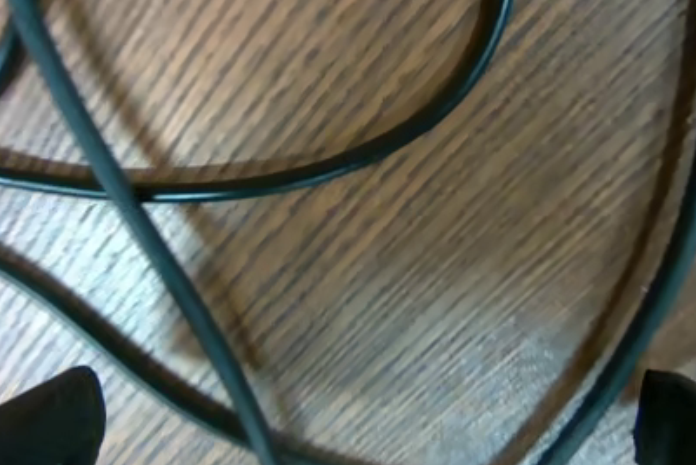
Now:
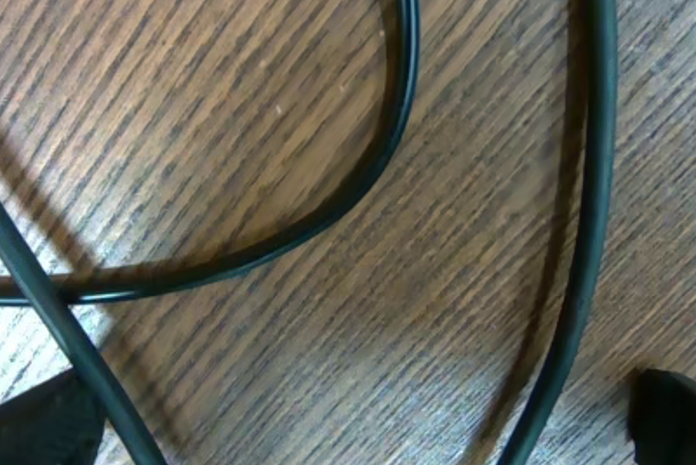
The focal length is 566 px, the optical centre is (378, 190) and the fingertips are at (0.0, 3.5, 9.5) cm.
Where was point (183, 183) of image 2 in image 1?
[325, 69]
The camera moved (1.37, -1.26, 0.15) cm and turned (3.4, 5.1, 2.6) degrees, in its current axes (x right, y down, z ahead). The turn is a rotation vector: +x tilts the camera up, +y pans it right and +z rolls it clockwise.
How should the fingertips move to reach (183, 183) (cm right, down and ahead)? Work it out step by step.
Match in image 1: (325, 69)
Lens distortion: small
Without the rotation = (325, 69) rotated by (-3.4, -5.1, -2.6) degrees = (270, 106)
Parallax in x = 270 - 183 = 87 px
Pixels from centre = 270 - 378 = -108 px
Depth = (focal length * move right - pixels from centre * move ahead) / parallax = (566 * 1.37 - (-108) * 0.15) / 87 = (775.42 - (-16.2)) / 87 = 791.62 / 87 = 9.1 cm
Right of the camera = (x - centre x) * depth / focal length = (183 - 378) * 9.1 / 566 = -3.1 cm
Down from the camera = (y - centre y) * depth / focal length = (183 - 190) * 9.1 / 566 = -0.1 cm
From the fingertips = (right, down, depth) - fingertips = (-3.1, -0.1, 9.1) - (0.0, 3.5, 9.5) = (-3.1, -3.6, -0.4) cm
Between the fingers? no
